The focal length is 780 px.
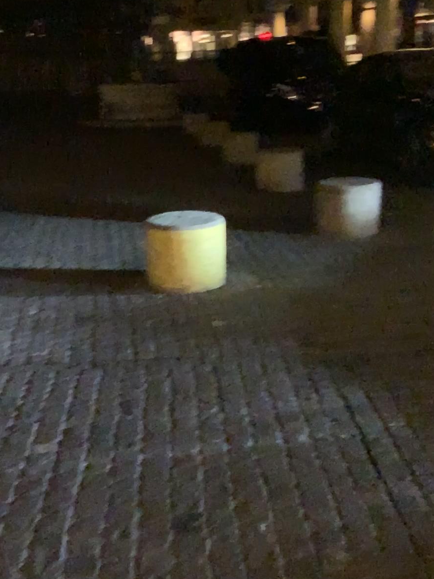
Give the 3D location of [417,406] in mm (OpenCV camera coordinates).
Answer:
(817, 476, 3236)

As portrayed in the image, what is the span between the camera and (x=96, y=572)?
7.29ft

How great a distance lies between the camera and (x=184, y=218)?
16.3 ft

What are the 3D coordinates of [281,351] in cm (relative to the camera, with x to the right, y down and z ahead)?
(32, 30, 390)

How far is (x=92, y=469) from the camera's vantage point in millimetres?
2766

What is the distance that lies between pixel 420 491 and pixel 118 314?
2.28 metres

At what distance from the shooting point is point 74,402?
3.31 metres

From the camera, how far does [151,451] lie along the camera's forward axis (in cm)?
291

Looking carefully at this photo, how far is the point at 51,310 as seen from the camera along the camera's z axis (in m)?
4.51

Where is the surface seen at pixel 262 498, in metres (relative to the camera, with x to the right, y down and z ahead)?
(0.15, 0.68, 2.58)

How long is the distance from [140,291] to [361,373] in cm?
170

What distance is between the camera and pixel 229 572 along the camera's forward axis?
2.22m

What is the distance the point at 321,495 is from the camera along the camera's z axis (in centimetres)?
259

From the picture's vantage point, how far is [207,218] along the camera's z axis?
4966 millimetres
